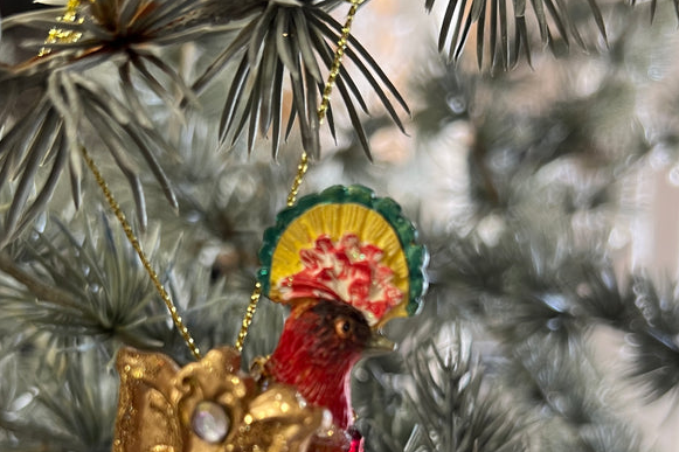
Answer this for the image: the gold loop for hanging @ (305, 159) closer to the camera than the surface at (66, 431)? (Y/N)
Y
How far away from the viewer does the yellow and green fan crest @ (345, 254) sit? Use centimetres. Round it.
Approximately 21 centimetres.
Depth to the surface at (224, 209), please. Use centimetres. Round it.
The surface at (224, 209) sits about 31 centimetres away.
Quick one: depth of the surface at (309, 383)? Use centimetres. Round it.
I'd estimate 21 centimetres.
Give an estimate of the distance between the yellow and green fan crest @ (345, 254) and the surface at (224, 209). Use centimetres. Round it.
I get 11 centimetres.
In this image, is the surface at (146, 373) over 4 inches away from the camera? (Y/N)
Y
